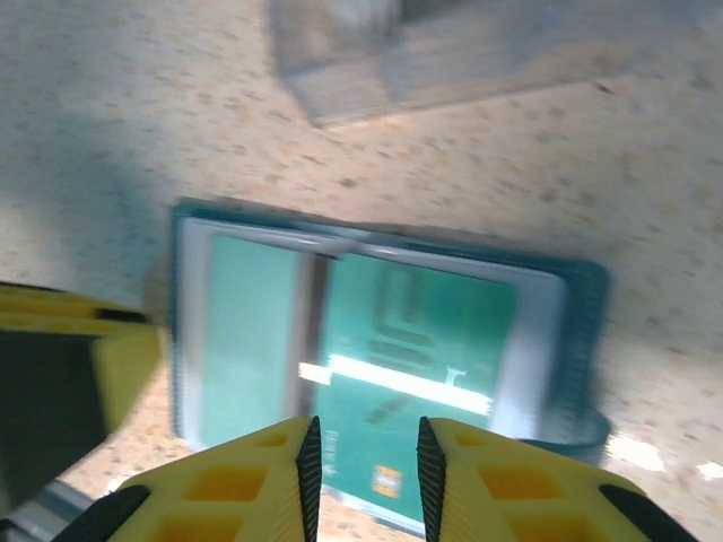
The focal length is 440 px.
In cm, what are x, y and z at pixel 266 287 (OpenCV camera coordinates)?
(-3.5, 0.4, 15.7)

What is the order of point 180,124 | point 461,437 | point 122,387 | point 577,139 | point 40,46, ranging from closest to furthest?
point 461,437, point 577,139, point 122,387, point 180,124, point 40,46

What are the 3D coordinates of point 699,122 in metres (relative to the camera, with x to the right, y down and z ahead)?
(0.083, -0.038, 0.108)

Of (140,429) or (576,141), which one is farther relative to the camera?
(140,429)

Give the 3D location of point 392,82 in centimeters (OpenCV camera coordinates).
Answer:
(0.9, -6.0, 13.7)

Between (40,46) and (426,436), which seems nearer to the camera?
(426,436)

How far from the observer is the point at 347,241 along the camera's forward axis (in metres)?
0.15

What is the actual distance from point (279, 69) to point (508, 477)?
14.2 cm

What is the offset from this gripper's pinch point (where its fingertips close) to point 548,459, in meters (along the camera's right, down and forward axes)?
(0.028, -0.006, -0.024)

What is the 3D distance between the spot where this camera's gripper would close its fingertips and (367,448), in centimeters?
6.4

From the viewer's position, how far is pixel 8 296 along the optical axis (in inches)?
6.23

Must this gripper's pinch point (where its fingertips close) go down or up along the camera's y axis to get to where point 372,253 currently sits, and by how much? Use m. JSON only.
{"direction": "up", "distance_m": 0.042}

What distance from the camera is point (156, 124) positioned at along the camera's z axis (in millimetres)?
178

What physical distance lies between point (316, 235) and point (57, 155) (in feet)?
0.47

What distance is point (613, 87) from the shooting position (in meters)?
0.11

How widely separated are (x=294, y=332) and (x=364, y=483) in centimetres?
5.8

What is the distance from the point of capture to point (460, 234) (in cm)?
13.6

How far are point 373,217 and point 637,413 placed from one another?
0.10 metres

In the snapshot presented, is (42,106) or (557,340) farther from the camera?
(42,106)

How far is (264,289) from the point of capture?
0.16 meters

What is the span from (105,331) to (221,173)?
0.07 m

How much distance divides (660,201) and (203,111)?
154 mm

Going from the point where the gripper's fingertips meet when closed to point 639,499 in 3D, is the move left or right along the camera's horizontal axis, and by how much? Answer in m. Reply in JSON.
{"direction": "right", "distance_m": 0.035}

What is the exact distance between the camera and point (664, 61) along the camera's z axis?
10.9 cm

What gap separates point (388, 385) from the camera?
0.14 m

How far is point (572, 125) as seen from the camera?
0.12 metres

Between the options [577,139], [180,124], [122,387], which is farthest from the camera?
[180,124]
